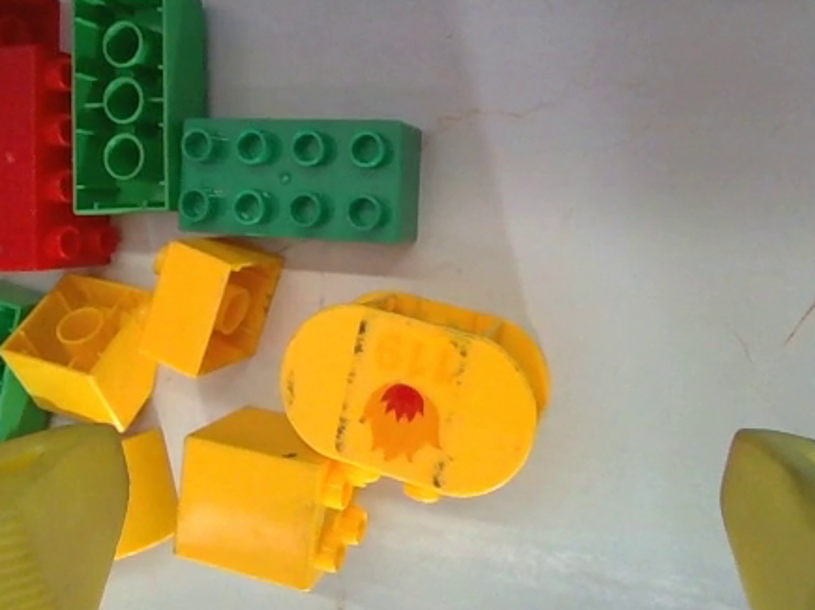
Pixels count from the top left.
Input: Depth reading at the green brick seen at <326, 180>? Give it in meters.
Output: 0.191 m.
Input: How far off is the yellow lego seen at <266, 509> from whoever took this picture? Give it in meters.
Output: 0.180 m.
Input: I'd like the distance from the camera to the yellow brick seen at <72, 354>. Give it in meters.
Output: 0.205 m.
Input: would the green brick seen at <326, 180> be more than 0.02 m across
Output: Yes.
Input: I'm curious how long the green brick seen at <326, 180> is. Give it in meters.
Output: 0.065 m.
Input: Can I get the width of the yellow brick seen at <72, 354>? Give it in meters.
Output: 0.039 m.
